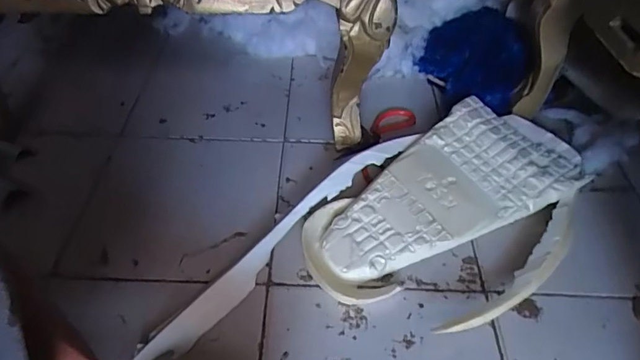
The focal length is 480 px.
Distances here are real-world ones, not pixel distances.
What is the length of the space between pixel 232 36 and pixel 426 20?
421 mm

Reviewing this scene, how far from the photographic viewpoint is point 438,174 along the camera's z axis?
2.469 feet

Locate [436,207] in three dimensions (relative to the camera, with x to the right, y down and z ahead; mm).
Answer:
(177, 41, 720)

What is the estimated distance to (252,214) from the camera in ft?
2.412

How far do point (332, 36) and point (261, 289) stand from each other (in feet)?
1.960

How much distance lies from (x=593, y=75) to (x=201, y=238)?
0.740 metres

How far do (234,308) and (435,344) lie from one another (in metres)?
0.260

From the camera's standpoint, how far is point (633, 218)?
2.628 ft

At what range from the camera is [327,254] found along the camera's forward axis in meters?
0.666

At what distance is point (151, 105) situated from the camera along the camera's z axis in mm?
914

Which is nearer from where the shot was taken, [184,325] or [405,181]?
[184,325]

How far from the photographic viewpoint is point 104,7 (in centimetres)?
60.7

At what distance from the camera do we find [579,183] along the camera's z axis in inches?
29.64

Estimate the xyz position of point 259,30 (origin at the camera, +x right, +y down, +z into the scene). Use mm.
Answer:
(-128, -316, 1007)

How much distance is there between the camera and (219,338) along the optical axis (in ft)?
1.937

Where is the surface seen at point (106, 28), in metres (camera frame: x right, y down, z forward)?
(-0.464, -0.328, 1.033)

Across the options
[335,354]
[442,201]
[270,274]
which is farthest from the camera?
[442,201]

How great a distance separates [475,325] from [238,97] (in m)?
0.604

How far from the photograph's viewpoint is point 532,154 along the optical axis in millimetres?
789

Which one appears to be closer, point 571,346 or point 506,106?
point 571,346

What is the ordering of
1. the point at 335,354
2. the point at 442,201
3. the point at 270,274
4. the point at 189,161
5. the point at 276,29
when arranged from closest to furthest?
the point at 335,354 → the point at 270,274 → the point at 442,201 → the point at 189,161 → the point at 276,29

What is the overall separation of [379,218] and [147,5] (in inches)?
16.68

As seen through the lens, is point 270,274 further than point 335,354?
Yes
